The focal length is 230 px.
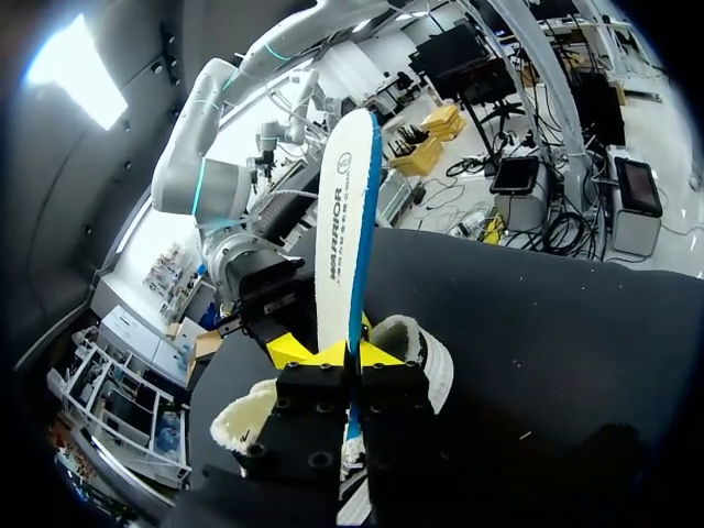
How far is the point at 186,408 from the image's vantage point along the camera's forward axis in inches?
81.66

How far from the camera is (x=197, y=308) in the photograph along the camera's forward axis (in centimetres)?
357.5

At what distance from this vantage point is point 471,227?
123.8cm

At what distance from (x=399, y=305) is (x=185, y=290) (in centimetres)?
474.0

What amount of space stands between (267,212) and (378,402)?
1.210 m

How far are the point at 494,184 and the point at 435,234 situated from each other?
2.568 feet

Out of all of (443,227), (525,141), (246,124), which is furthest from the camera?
(246,124)

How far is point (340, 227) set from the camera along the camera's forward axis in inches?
4.23

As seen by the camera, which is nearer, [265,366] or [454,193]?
[265,366]

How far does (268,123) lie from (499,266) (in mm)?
1352

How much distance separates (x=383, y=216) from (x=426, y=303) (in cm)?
150.4

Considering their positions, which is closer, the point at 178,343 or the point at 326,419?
the point at 326,419

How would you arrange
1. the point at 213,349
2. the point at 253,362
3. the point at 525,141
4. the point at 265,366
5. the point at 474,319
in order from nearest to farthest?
the point at 474,319 → the point at 265,366 → the point at 253,362 → the point at 525,141 → the point at 213,349

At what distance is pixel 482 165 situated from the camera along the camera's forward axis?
1.509 metres

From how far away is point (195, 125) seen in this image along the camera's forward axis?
0.253m

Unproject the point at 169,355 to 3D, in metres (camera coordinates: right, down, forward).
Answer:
(-3.132, 1.655, 2.764)

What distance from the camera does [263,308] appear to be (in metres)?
0.194

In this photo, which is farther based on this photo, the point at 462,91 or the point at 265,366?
the point at 462,91

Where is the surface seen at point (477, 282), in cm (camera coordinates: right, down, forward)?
(11.5, 2.2, 19.3)

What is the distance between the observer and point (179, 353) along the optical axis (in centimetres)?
278.7

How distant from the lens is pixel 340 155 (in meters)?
0.108

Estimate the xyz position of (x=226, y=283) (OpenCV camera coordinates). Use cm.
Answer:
(-15.9, 3.1, 25.6)

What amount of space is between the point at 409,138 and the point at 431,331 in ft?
7.596
